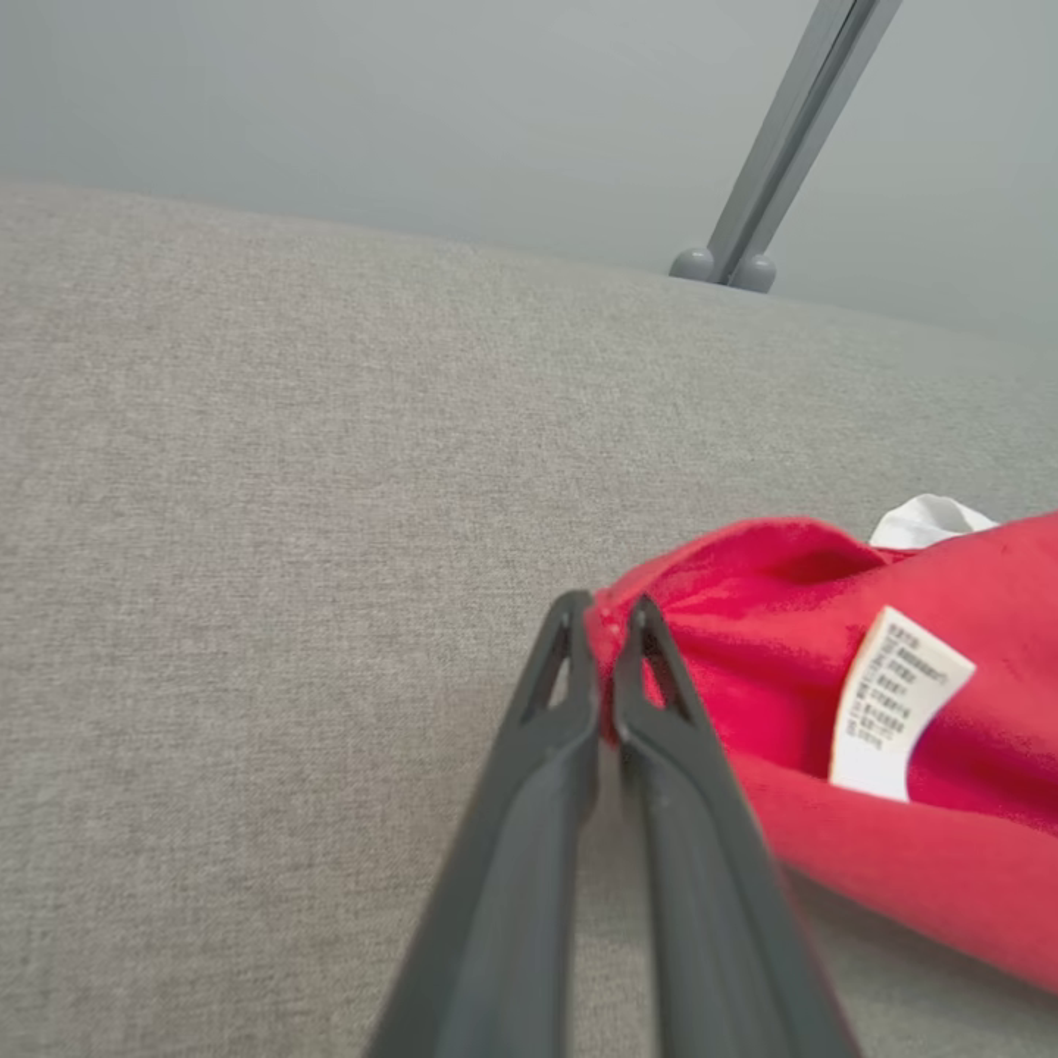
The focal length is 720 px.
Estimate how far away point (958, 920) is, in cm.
14.7
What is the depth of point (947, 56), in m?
0.578
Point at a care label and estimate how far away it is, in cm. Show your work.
Pixel: (911, 670)
Edge pixels: (849, 788), (930, 633)
Apparent size = sqrt((930 - 849)^2 + (788 - 633)^2) = 175 px
Actual size ≈ 3.2 cm
Depth = focal length * actual size / apparent size = 720 * 3.2 / 175 = 13.2 cm
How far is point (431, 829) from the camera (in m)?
0.171
